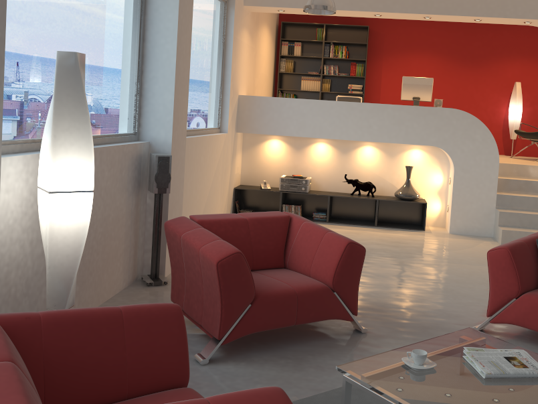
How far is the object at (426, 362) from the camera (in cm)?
303.5
